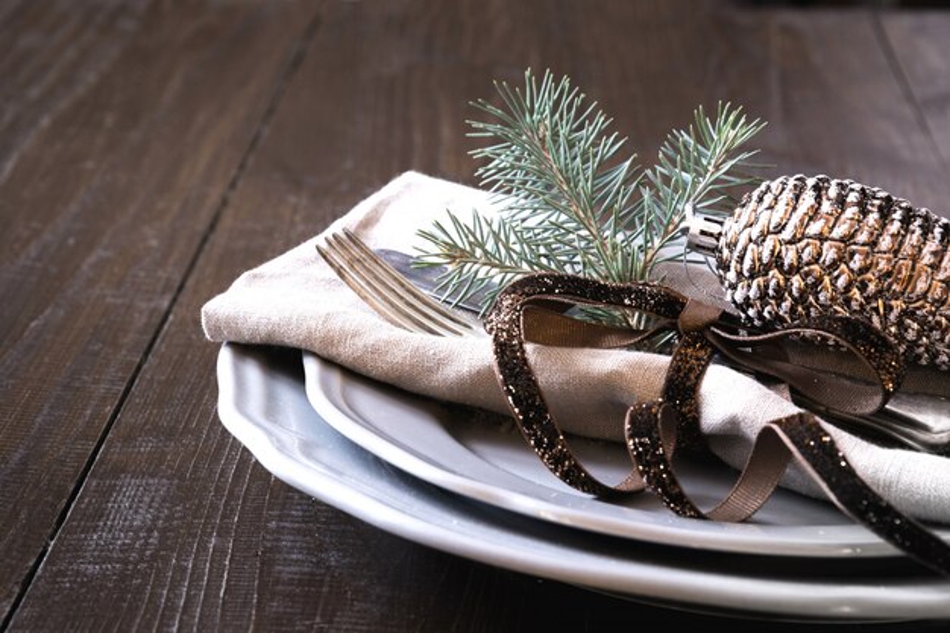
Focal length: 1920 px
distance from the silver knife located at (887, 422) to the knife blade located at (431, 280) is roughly 14.4 centimetres
